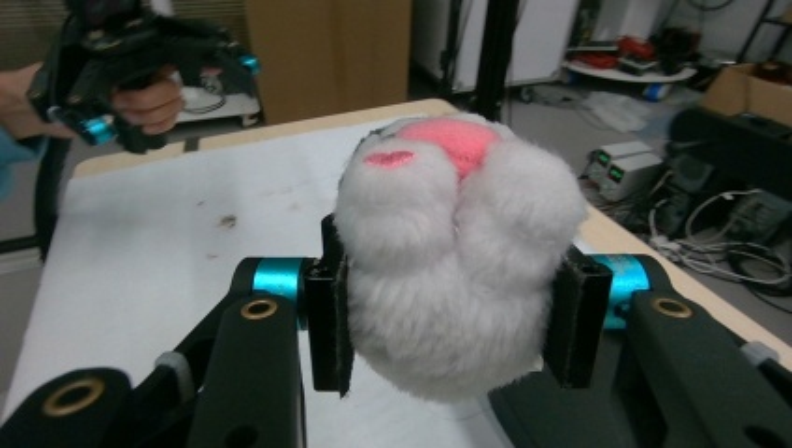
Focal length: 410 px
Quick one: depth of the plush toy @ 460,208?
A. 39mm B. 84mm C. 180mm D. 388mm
B.
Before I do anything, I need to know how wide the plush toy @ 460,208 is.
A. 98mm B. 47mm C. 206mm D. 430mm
B.
